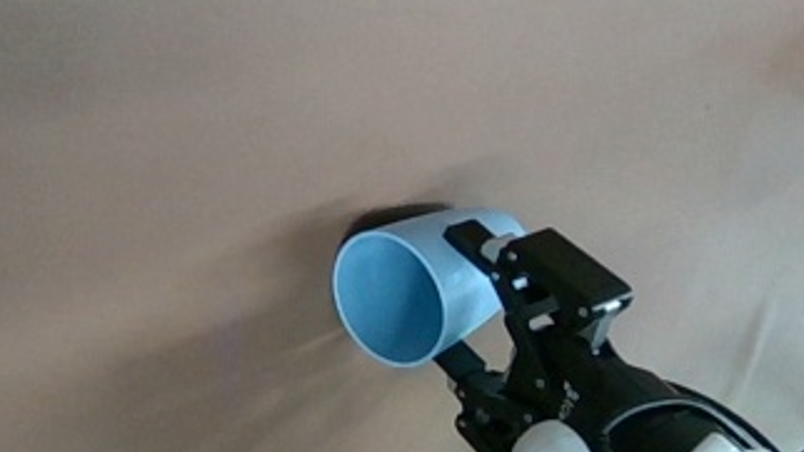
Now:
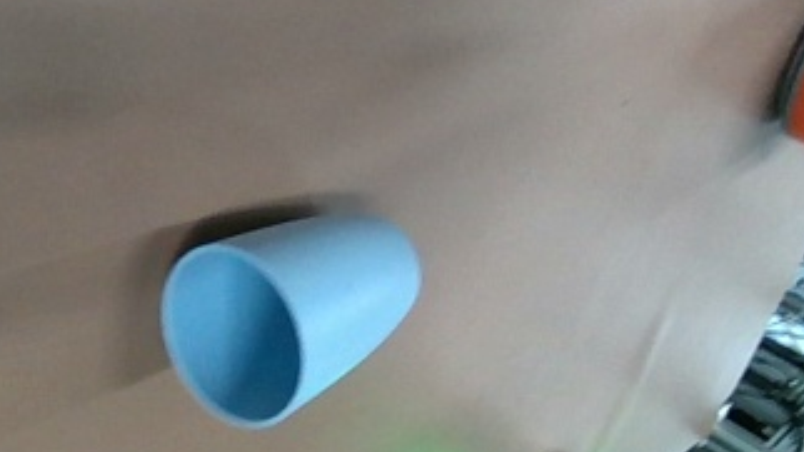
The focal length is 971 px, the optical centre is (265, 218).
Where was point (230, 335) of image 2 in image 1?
[386, 299]
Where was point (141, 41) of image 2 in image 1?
[318, 77]
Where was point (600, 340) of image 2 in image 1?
[705, 325]
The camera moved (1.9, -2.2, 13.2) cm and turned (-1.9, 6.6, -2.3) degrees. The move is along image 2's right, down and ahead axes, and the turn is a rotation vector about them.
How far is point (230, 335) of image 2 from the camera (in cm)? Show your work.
Match in image 1: (386, 299)
Lens distortion: small
Corrected for the turn = (386, 299) rotated by (1.9, -6.6, 2.3) degrees = (271, 269)
Disparity in y = 269 - 335 = -66 px
Pixels from centre = 269 - 218 = 51 px
Depth = (focal length * move down - pixels from centre * move ahead) / disparity = (971 * (-2.2) - 51 * 13.2) / (-66) = (-2136.2 - 673.2) / (-66) = -2809.4 / (-66) = 42.6 cm
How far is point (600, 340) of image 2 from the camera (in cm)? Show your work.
Match in image 1: (705, 325)
Lens distortion: small
Corrected for the turn = (705, 325) rotated by (1.9, -6.6, 2.3) degrees = (571, 303)
Disparity in y = 303 - 340 = -37 px
Pixels from centre = 303 - 218 = 85 px
Depth = (focal length * move down - pixels from centre * move ahead) / disparity = (971 * (-2.2) - 85 * 13.2) / (-37) = (-2136.2 - 1122) / (-37) = -3258.2 / (-37) = 88.1 cm
